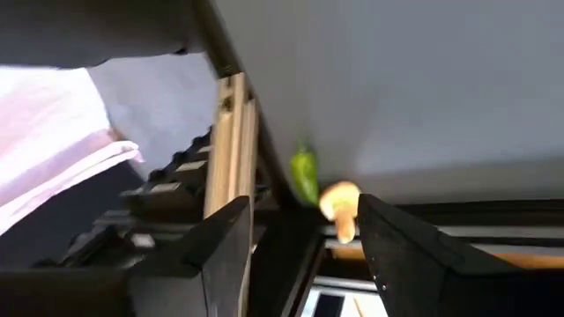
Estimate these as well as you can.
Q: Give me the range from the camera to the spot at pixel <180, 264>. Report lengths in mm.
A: It's about 58 millimetres away.
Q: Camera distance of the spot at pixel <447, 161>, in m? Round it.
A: That's 0.16 metres.
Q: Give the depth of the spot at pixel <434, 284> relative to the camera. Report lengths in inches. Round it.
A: The camera is 3 inches from the spot at pixel <434, 284>.
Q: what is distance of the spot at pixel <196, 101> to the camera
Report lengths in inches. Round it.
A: Close to 43 inches.
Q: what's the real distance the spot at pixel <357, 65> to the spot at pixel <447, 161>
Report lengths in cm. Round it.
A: Estimated: 7 centimetres.
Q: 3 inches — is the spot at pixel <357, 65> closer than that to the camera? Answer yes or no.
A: No
